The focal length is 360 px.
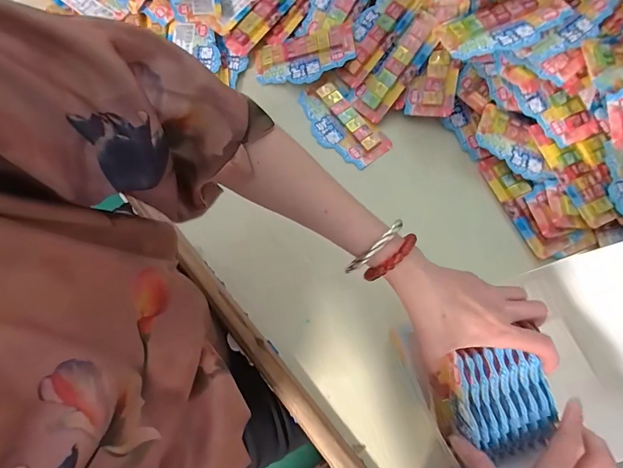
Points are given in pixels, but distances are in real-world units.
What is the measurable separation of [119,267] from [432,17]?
0.474 meters

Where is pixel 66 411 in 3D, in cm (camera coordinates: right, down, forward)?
(-11.6, 8.4, 17.2)

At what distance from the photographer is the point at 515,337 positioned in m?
0.298

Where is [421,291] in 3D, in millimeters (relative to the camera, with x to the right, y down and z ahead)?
(89, 47, 295)

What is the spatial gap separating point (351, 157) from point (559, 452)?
14.96 inches

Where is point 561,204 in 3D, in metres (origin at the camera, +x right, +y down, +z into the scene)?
(0.306, -0.036, 0.447)

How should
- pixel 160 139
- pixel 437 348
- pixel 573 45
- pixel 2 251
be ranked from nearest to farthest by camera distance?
1. pixel 2 251
2. pixel 160 139
3. pixel 437 348
4. pixel 573 45

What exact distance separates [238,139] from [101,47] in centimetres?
9.0

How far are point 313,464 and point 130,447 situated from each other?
2.968 feet

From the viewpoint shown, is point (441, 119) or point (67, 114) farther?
point (441, 119)

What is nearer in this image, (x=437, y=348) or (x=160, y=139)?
(x=160, y=139)

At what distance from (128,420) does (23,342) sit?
81 mm

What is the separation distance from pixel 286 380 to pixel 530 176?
1.296ft

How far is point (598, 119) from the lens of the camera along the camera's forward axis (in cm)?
46.7

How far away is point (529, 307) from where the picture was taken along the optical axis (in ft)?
1.034

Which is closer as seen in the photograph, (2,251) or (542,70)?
(2,251)

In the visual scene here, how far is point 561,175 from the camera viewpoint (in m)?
0.453

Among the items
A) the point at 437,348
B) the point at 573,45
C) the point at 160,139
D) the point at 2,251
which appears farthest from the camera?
the point at 573,45

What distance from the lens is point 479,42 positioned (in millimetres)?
414

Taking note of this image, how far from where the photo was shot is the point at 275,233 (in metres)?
0.516

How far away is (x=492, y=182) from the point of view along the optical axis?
0.482 m

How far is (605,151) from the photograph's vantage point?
44.8 cm

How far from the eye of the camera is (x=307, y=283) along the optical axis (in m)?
0.513
